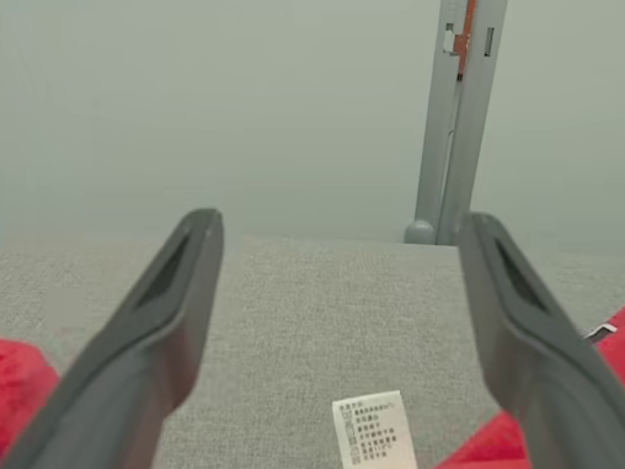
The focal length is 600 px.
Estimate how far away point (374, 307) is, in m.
0.391
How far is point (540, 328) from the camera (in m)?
0.081
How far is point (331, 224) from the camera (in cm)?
82.4
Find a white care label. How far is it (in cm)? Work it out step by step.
Position in the image: (367, 417)
Opposite edges: (339, 448), (408, 434)
Size in the image = √((408 - 339)² + (448 - 434)²) = 70 px
Physical size ≈ 2.5 cm
Distance = focal length × physical size / size in the image = 600 × 2.5 / 70 = 21.4 cm
